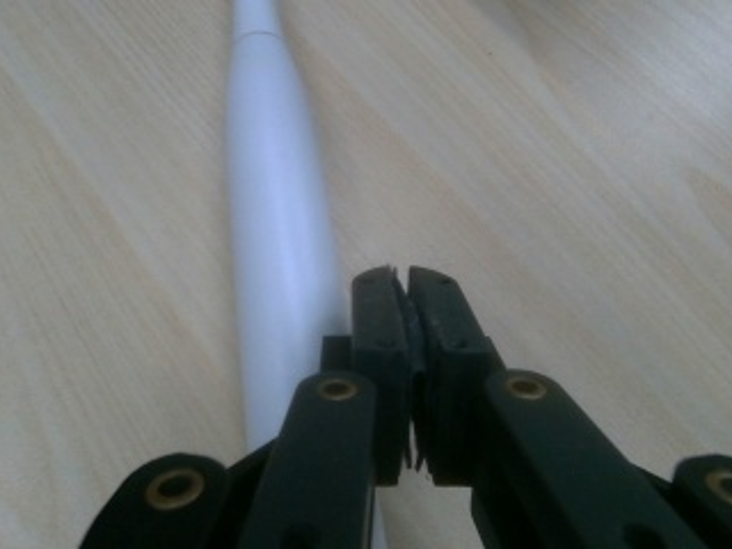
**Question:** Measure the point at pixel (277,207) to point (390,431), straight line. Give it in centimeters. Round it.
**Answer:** 6 centimeters

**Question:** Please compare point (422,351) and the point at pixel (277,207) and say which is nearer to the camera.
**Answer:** Point (422,351)

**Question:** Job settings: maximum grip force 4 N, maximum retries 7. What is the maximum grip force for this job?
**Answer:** 4 N

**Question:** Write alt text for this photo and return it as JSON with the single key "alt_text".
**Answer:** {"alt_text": "Black robot gripper beside a long, smooth white object on a pale wood-grain surface"}

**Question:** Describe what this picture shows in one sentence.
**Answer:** A black gripper is held over a light wood-grain surface, next to a long, smooth, white object that narrows toward one end.

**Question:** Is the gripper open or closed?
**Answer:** Closed, or very nearly so

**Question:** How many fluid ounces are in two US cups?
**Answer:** Two US cups hold 16 US fluid ounces.

